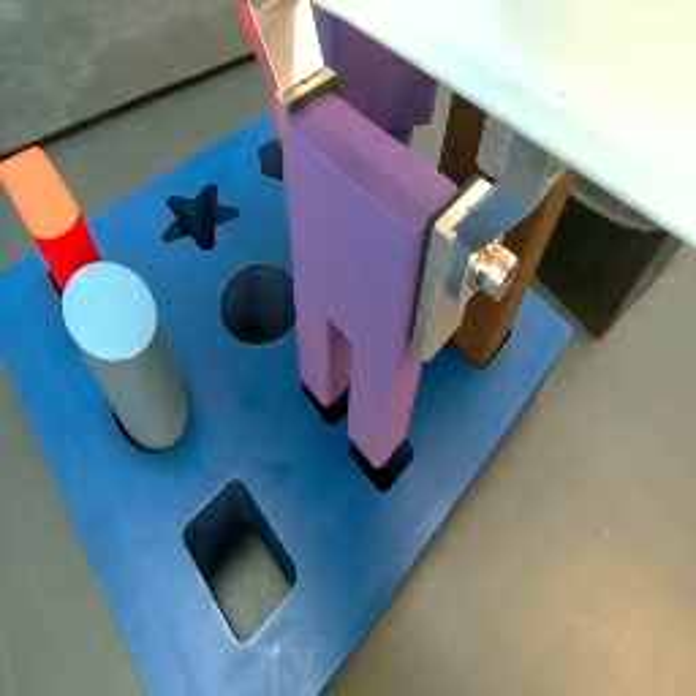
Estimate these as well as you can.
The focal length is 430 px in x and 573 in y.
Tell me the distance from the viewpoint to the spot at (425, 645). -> 20.2 cm
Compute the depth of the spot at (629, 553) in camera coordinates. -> 22.6 cm
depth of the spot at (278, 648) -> 15.5 cm
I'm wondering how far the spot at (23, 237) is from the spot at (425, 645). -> 34.1 cm
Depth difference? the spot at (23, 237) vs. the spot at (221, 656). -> 15.9 cm
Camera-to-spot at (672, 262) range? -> 32.8 cm
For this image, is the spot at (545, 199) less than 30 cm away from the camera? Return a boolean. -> true
